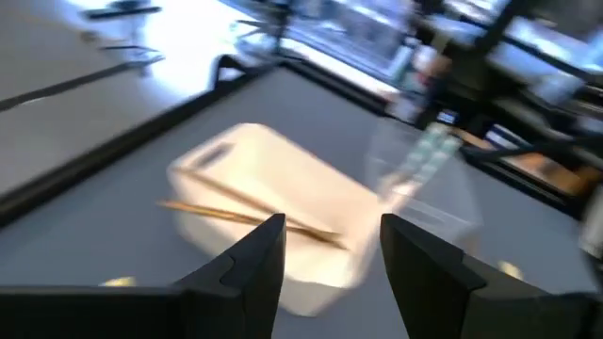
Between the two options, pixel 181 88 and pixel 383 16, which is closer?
pixel 181 88

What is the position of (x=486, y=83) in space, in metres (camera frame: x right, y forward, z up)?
(0.564, 0.935, 0.277)

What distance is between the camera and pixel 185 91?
2.01m

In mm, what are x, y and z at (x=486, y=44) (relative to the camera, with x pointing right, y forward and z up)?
(337, 558, 237)

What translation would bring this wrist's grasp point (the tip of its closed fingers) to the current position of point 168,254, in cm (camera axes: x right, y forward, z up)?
(-14.5, 19.2, -6.2)

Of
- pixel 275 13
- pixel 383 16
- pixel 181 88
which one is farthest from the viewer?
pixel 383 16

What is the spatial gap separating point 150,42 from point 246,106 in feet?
7.36

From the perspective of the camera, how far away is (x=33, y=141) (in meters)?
1.33

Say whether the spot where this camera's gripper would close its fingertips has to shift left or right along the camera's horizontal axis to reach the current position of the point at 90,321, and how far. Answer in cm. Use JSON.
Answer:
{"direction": "left", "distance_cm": 3.6}

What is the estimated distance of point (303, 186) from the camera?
1.252 feet

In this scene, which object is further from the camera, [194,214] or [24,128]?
[24,128]

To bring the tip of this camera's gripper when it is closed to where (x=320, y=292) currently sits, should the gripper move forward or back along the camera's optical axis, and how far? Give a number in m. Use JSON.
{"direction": "forward", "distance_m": 0.155}

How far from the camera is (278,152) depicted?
37.6cm

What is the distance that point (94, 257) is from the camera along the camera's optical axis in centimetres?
27.6

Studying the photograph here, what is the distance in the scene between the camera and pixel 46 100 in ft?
5.05

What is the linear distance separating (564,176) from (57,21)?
116.64 inches

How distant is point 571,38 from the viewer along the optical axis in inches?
37.68

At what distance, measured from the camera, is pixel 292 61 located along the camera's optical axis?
721mm

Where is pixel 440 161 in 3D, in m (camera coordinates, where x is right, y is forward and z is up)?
(0.218, 0.488, 0.018)

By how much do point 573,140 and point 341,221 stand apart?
0.54 meters

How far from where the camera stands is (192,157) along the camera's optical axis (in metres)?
0.30

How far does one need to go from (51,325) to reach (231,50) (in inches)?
116.13

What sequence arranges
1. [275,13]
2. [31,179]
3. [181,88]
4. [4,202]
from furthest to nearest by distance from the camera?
[275,13], [181,88], [31,179], [4,202]

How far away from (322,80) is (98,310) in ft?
2.35

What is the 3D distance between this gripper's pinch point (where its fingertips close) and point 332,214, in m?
0.27

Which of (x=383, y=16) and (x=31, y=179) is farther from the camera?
(x=383, y=16)

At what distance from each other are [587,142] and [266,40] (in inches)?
111.12
